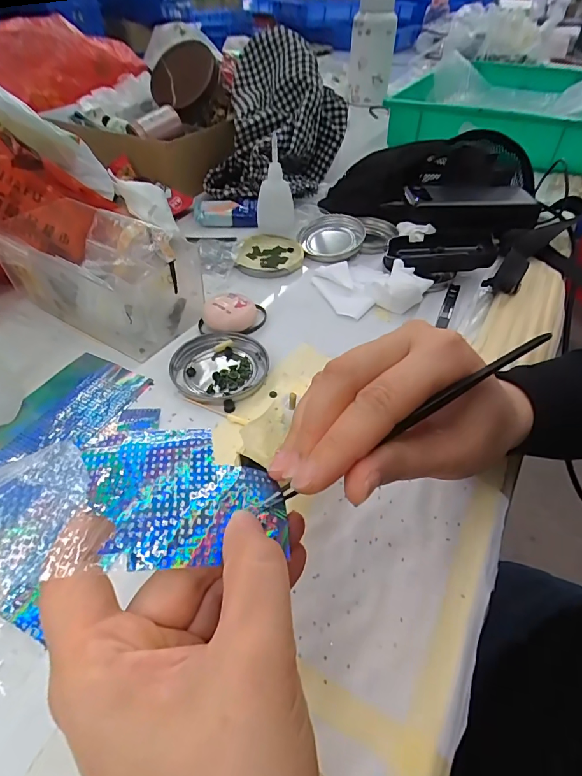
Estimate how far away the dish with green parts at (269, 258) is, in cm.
46.4
